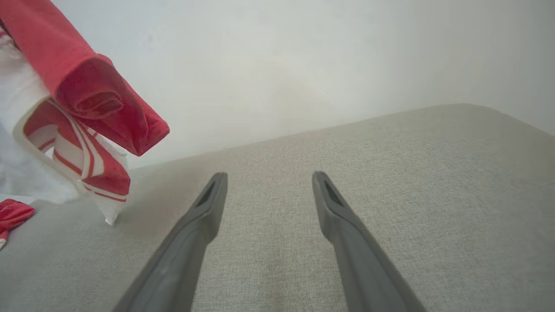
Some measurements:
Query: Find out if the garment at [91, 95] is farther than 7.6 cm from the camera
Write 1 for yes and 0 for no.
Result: 1
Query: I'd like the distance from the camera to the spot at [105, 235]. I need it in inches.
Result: 10.9 in.
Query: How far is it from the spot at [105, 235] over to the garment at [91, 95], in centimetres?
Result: 21.0 cm.
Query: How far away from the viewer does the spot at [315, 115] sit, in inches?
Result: 21.6 in.
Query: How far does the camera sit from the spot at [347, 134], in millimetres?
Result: 361 mm.
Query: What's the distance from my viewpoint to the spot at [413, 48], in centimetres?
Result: 45.8 cm.
